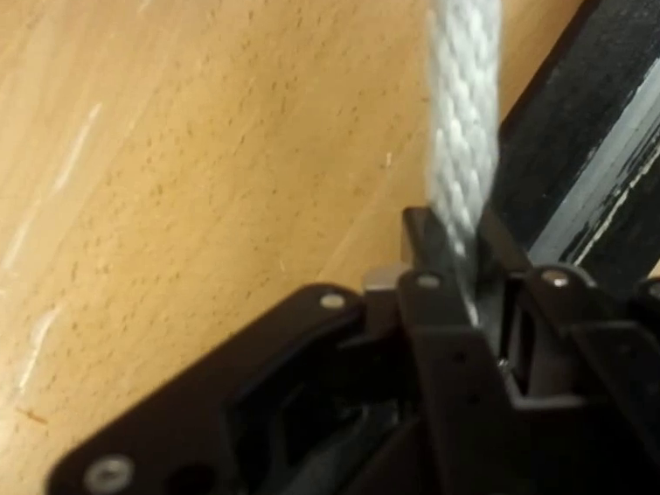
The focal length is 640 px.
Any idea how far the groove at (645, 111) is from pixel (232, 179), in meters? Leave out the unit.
0.140
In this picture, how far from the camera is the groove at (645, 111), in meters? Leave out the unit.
0.189
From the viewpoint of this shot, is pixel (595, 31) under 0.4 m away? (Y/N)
Y.
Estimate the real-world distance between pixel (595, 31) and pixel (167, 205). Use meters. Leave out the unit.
0.154
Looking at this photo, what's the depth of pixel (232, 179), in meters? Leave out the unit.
0.236
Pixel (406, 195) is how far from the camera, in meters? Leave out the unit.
0.245
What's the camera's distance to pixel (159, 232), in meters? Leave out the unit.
0.238
